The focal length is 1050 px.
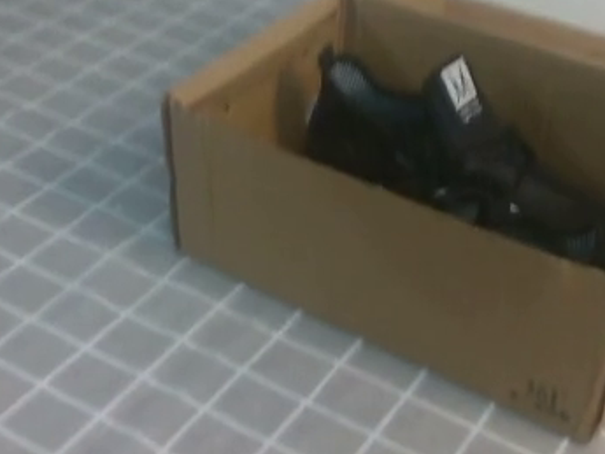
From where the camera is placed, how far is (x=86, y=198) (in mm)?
804

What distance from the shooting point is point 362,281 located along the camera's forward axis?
0.654 m

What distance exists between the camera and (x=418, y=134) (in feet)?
2.389

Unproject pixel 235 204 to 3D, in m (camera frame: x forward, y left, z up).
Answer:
(0.685, 0.043, 0.015)

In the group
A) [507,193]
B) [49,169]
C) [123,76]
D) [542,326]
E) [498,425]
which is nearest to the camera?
[542,326]

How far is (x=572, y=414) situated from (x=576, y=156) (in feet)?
0.721

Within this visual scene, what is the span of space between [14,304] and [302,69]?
10.59 inches

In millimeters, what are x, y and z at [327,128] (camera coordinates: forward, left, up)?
(782, -18, 73)

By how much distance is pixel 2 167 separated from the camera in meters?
0.834

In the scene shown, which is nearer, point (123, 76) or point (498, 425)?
point (498, 425)

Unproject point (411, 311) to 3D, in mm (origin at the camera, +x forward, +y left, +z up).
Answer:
(642, -66, -52)

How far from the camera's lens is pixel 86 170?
32.83 inches

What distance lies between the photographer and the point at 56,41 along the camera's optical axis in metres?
1.001

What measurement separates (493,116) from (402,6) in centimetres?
11.3

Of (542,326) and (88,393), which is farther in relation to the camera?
(88,393)

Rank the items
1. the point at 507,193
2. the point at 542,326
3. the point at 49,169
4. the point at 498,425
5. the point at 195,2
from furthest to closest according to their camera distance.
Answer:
the point at 195,2 → the point at 49,169 → the point at 507,193 → the point at 498,425 → the point at 542,326

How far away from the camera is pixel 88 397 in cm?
64.1

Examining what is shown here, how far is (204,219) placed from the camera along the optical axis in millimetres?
714

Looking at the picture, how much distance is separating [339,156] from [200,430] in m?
0.243

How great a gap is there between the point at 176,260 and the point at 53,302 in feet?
0.295

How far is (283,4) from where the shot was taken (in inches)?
42.36

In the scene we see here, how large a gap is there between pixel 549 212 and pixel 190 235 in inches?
9.64

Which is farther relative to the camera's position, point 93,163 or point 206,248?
point 93,163
